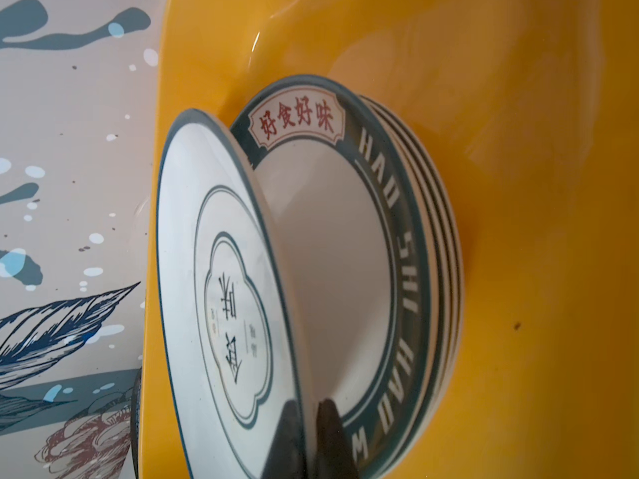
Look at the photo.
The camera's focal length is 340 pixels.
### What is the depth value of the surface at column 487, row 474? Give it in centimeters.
From the lens, the surface at column 487, row 474 is about 13.7cm away.

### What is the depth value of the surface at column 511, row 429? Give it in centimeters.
From the lens, the surface at column 511, row 429 is about 13.1cm away.

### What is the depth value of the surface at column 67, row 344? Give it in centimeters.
From the lens, the surface at column 67, row 344 is about 35.2cm away.

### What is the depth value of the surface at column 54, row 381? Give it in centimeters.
From the lens, the surface at column 54, row 381 is about 37.7cm away.

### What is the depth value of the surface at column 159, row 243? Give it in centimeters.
From the lens, the surface at column 159, row 243 is about 20.5cm away.

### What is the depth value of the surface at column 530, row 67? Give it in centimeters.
From the lens, the surface at column 530, row 67 is about 12.5cm away.

